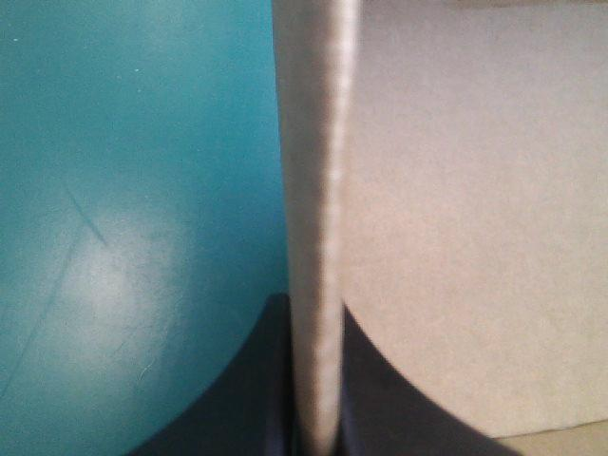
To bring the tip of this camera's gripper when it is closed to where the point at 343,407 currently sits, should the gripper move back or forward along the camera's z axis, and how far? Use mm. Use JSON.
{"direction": "back", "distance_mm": 50}

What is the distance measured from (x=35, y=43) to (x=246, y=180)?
15.4cm

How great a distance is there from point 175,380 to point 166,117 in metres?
0.154

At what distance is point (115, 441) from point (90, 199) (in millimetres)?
139

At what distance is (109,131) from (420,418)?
264 mm

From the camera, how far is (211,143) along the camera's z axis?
11.04 inches

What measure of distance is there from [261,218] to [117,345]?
110 mm

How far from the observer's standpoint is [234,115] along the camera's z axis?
0.281 m

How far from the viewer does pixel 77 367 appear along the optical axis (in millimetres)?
272

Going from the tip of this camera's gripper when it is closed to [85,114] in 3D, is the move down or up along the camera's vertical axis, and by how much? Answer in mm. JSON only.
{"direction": "up", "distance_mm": 86}

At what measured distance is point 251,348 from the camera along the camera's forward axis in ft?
0.294

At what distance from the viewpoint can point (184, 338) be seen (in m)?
0.272

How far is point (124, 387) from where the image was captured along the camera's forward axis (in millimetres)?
271

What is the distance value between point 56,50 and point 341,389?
29.0cm

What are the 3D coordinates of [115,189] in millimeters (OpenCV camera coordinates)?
(-110, -9, 280)

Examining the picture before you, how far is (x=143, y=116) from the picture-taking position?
0.928 feet

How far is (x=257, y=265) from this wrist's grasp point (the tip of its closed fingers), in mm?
157

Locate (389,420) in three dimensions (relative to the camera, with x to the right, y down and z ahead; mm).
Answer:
(12, 30, 65)

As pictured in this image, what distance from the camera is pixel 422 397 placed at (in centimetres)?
7.2

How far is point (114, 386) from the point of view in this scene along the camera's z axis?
27.1 cm

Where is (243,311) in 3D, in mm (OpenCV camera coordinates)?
(-33, 62, 273)

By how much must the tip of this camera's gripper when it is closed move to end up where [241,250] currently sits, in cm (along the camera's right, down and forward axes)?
(-3.6, -0.5, 15.5)
